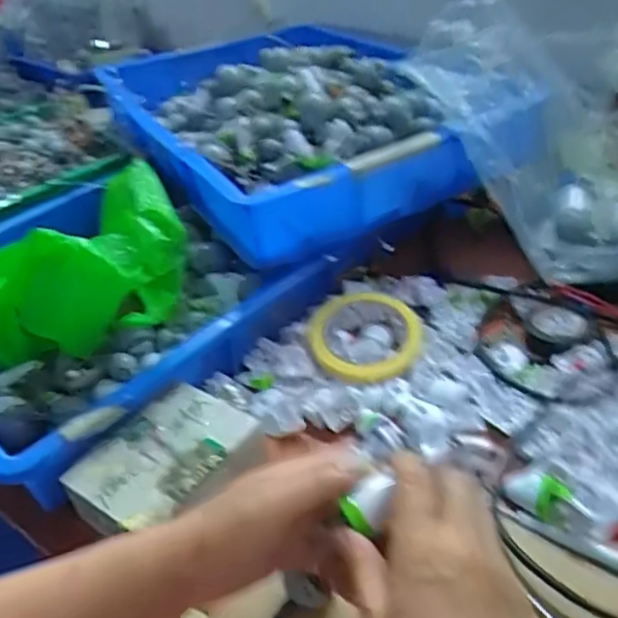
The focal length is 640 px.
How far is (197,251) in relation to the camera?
680 mm

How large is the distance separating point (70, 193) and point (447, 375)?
0.514 meters

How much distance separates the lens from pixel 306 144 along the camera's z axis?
0.680 metres

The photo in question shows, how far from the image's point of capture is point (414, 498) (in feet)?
1.061

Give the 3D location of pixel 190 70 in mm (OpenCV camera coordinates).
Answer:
(-187, -375, 1011)

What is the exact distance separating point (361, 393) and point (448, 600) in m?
0.277

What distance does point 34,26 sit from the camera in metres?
1.346

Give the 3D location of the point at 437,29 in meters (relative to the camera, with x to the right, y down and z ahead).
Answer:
(0.131, -0.286, 0.656)

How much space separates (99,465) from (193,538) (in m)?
0.165

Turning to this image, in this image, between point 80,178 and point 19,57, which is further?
point 19,57

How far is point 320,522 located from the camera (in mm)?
354

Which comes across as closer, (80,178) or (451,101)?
(451,101)

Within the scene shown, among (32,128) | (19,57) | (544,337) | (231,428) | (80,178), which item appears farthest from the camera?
(19,57)

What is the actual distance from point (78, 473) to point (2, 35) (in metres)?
1.289

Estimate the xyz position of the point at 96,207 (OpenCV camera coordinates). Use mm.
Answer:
(-260, -124, 786)

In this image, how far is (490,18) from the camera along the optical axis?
0.697m

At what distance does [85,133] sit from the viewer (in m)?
0.918

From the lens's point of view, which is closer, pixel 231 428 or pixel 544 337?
pixel 231 428

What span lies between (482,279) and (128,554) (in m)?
0.440

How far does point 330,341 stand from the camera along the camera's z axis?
60.8 cm

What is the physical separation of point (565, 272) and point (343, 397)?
0.846 ft

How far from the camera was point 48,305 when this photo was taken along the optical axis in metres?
0.540

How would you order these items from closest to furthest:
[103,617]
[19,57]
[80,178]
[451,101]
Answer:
[103,617] < [451,101] < [80,178] < [19,57]
